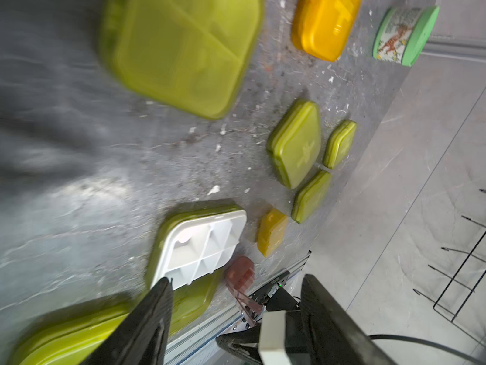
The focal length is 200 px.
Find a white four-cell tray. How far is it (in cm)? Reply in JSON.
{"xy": [201, 242], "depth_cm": 16.5}
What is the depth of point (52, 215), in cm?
9.7
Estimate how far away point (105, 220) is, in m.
0.118
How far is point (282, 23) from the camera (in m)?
0.151
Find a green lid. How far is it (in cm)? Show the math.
Pixel: (311, 195)
Edges: (292, 216), (331, 176)
Size in the image = √((331 - 292)² + (216 - 176)²) = 56 px
True size ≈ 10.1 cm
Depth = focal length × true size / size in the image = 200 × 10.1 / 56 = 36.1 cm
